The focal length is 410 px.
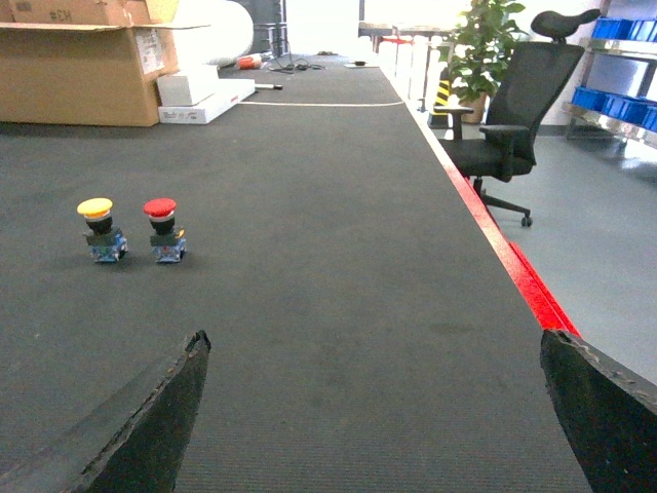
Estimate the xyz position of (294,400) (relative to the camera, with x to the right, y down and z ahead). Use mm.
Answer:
(-35, 124, 354)

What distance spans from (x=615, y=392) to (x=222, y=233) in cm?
57.9

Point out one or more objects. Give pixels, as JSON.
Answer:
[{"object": "office chair", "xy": [518, 112]}]

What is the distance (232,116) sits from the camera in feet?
4.078

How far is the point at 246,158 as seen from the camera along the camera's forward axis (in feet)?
3.012

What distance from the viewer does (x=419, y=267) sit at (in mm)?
543

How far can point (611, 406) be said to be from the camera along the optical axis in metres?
0.078

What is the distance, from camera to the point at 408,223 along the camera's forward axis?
26.04 inches

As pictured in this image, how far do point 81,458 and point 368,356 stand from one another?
1.146 feet

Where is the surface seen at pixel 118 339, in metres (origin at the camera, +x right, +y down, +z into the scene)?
(-0.218, 0.085, 0.413)

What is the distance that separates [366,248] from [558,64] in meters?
1.938

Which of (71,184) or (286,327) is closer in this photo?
(286,327)

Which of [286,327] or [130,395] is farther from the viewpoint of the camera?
[286,327]

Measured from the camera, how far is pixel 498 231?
642 millimetres

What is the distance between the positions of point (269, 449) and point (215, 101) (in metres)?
1.137

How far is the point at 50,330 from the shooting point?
0.423 m

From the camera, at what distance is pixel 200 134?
107.9 cm

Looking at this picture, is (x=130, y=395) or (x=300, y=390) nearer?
(x=130, y=395)
